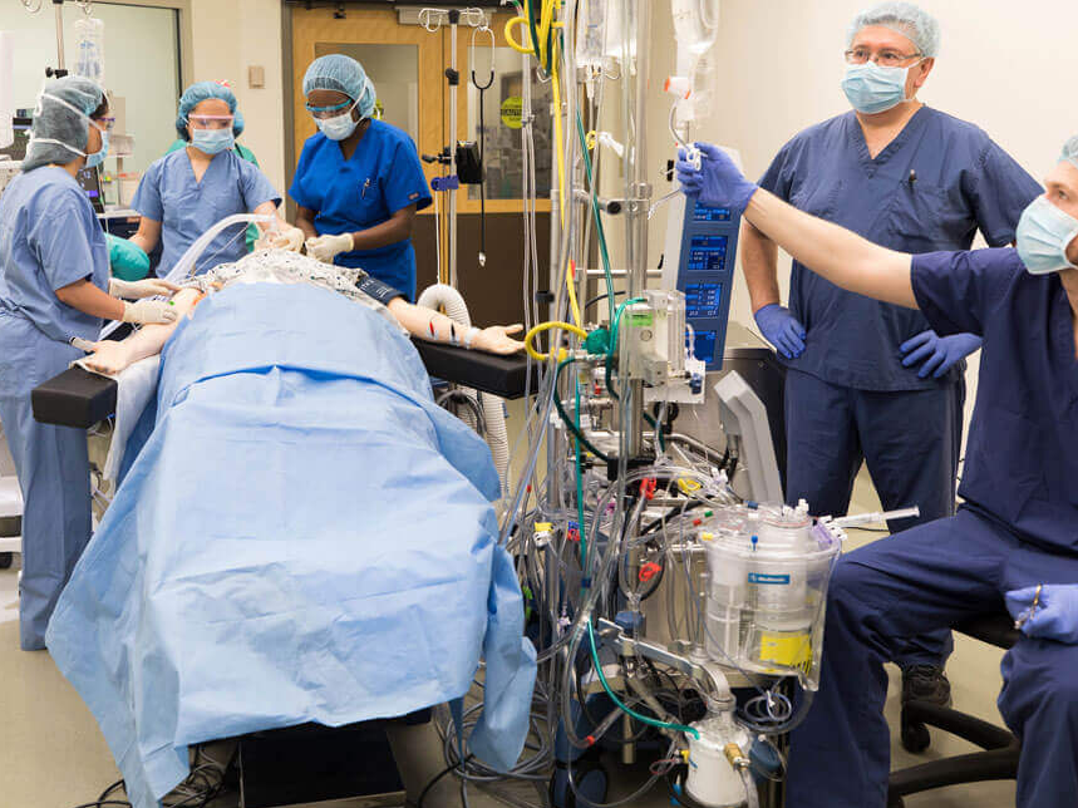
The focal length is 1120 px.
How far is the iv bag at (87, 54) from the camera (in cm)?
419.1
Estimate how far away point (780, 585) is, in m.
1.598
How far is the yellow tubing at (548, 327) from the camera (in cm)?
187.7
